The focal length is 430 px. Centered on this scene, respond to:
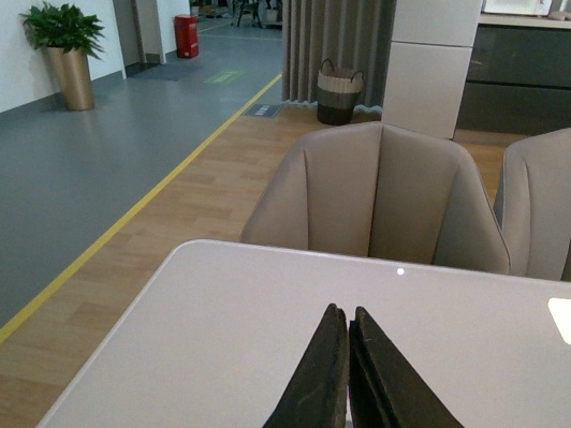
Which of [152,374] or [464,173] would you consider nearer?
[152,374]

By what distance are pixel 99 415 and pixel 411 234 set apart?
604mm

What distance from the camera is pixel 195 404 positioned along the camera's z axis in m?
0.49

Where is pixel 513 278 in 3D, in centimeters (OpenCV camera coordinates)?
(37.9, 10.7, 68.7)

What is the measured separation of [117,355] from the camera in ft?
1.82

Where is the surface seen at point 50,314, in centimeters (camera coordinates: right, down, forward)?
(-87.8, 37.9, 162.7)

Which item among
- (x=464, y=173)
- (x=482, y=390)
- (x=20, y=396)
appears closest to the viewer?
(x=482, y=390)

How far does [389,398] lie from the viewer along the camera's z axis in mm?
68

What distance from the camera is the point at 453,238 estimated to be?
781 mm

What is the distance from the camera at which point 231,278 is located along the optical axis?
27.54 inches

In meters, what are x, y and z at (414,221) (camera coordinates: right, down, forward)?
(0.251, 0.015, 0.820)

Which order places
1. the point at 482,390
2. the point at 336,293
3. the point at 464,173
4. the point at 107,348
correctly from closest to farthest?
the point at 482,390, the point at 107,348, the point at 336,293, the point at 464,173

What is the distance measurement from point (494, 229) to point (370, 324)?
72.7 centimetres

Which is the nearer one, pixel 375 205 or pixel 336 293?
pixel 336 293

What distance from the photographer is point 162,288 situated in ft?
2.22

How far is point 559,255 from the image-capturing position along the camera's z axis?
86.3 cm

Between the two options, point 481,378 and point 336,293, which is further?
point 336,293

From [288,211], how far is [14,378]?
1.16m

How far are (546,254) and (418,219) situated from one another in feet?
0.96

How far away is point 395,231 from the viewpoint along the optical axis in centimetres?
83.9

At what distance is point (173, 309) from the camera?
63.4 centimetres

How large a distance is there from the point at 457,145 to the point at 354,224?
0.25 metres
